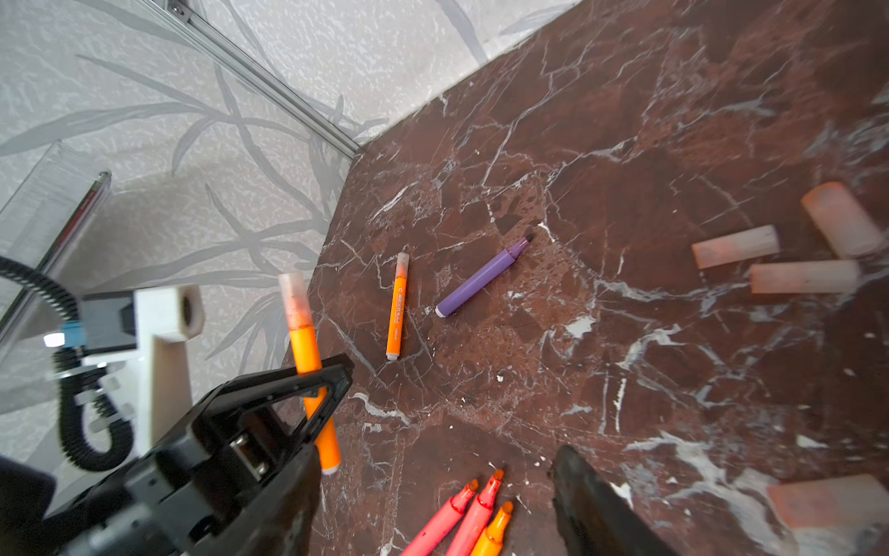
Q: Moving the pale pink pen cap at column 751, row 244 toward the purple pen at column 504, row 259: is that a move to the left or to the right in this view?
A: left
Q: Relative to where the purple pen at column 504, row 259 is, is the pale pink pen cap at column 751, row 244 farther from the lens or closer to it?
A: closer
Q: What's the sideways direction that gets the gripper clear of the orange pen at column 396, row 317?
A: right
Q: Quick check: if the gripper pushes 20 inches straight ahead, do the fingertips go beyond the orange pen at column 396, row 317? Write 1 for yes and 0 for no.
A: 1
